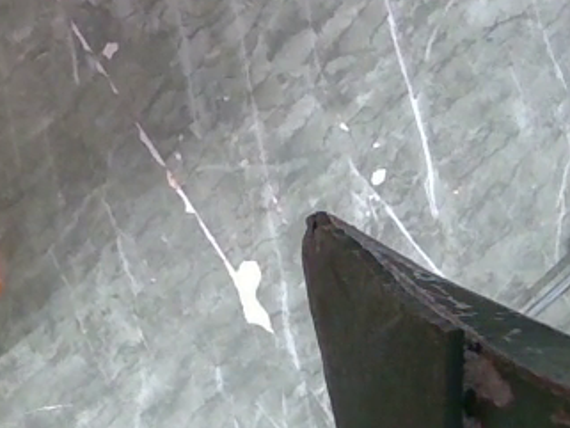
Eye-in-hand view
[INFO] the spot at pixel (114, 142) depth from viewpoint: 35.4 cm.
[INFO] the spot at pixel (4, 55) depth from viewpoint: 34.3 cm.
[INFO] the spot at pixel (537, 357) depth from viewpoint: 8.8 cm.
